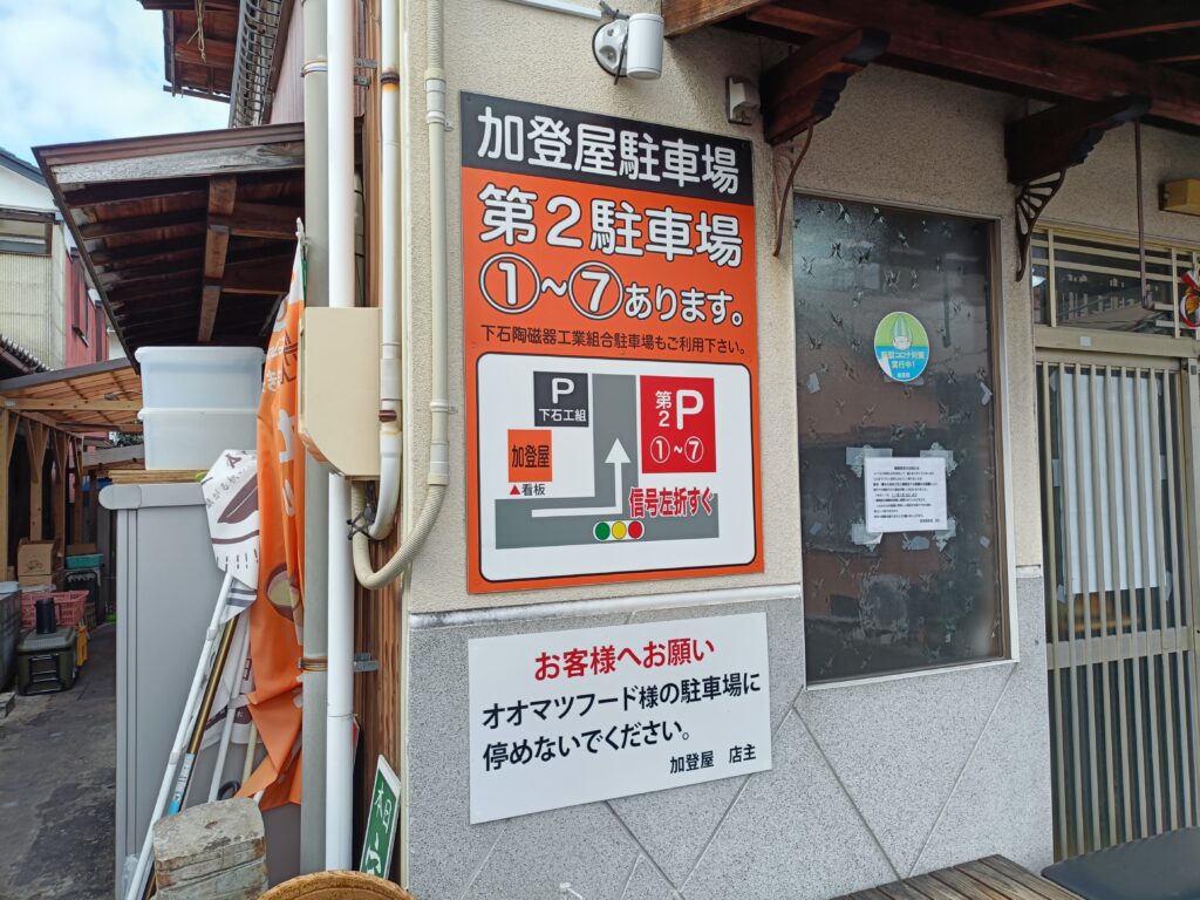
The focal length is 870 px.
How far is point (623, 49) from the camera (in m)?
2.011
